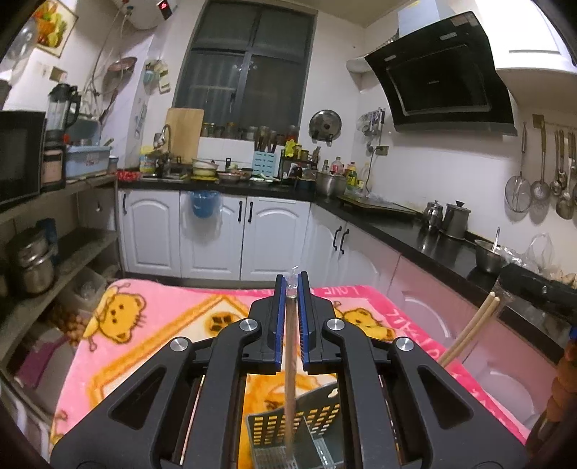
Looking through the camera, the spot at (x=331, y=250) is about 1.15 metres away.
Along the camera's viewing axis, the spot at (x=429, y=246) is 0.63 metres out.
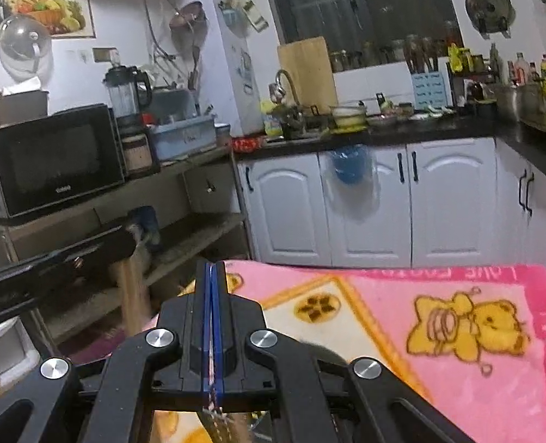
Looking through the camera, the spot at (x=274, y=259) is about 1.83 metres away.
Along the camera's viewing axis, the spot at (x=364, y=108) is 1.71 metres out.
